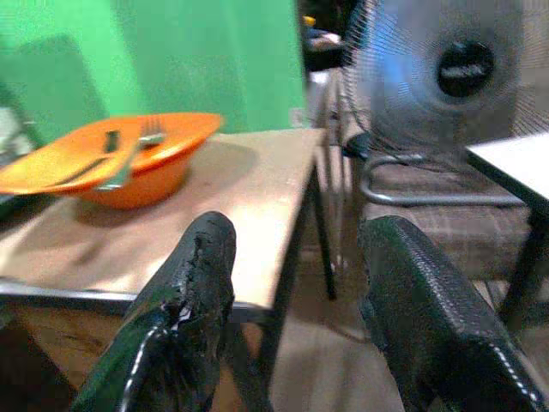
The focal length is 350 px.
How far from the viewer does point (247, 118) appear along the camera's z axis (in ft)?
1.66

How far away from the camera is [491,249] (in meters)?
0.61

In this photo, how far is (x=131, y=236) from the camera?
1.101 feet

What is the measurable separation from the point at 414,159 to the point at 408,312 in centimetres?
78.7

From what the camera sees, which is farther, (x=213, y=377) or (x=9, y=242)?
(x=9, y=242)

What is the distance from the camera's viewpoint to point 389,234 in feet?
0.26

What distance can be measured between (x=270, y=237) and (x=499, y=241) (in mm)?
503

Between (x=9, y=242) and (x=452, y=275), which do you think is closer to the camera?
(x=452, y=275)

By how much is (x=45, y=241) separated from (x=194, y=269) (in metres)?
0.36

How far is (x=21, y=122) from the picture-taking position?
0.60 meters

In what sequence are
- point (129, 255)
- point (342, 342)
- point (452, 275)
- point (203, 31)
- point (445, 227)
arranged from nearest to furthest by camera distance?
point (452, 275)
point (129, 255)
point (203, 31)
point (445, 227)
point (342, 342)

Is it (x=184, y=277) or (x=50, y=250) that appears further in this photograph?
(x=50, y=250)

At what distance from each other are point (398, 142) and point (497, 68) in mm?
226

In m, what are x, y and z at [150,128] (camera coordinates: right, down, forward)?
(-0.152, -0.090, 0.423)

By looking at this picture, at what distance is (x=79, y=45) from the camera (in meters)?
0.50

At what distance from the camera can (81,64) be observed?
520 millimetres

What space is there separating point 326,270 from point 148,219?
60.8cm

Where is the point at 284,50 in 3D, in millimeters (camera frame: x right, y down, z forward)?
(12, -191, 438)

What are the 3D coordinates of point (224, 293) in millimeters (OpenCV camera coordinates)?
(-11, 21, 78)

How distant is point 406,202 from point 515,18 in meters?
0.35

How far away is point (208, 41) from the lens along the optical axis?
1.492 ft

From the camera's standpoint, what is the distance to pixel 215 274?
0.248 ft

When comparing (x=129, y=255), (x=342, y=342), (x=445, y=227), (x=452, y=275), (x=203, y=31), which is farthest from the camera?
(x=342, y=342)
